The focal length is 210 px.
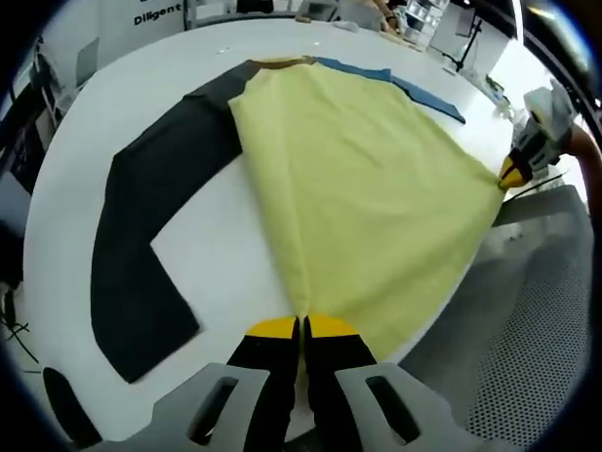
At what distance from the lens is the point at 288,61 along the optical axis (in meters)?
0.268

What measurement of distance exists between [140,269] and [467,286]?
287 mm

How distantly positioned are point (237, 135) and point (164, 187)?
88mm

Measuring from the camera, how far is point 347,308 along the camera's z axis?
13.0 cm

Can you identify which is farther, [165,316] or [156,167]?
[156,167]

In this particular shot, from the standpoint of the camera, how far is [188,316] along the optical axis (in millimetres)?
112

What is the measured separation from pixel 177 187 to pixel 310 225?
11.6 centimetres

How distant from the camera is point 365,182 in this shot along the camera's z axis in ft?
0.591

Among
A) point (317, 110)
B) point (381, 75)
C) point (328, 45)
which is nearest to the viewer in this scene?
point (317, 110)

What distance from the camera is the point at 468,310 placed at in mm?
134

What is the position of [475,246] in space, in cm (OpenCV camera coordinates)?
(19.8, 2.4, 17.2)

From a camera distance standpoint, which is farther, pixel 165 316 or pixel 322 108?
pixel 322 108

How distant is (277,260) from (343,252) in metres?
0.048

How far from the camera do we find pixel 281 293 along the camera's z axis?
129 mm

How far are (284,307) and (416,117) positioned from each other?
1.071ft

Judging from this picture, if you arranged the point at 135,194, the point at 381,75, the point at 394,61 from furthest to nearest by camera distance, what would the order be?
1. the point at 394,61
2. the point at 381,75
3. the point at 135,194

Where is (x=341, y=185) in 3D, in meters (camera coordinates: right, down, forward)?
(0.034, -0.034, 0.173)

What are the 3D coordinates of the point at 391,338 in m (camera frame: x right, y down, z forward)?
(0.065, 0.081, 0.123)

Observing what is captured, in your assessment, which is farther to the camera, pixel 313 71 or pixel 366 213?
pixel 313 71

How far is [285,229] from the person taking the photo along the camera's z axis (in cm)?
14.8

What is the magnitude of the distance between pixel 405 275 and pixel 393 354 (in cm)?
6.3

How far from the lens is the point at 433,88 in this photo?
1.338ft

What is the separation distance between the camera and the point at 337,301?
0.131 m
